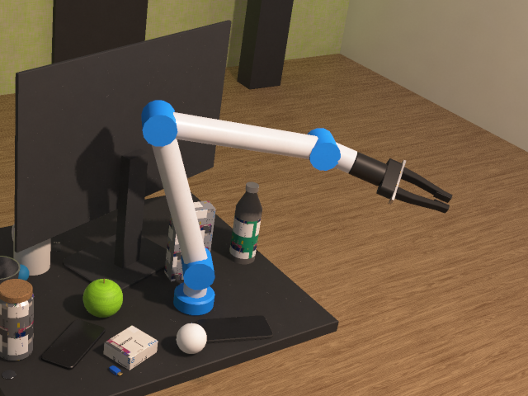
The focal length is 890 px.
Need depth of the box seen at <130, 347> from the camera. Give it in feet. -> Roughly 5.6 feet
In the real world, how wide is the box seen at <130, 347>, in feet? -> Roughly 0.3 feet
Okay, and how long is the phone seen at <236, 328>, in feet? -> Roughly 0.5 feet
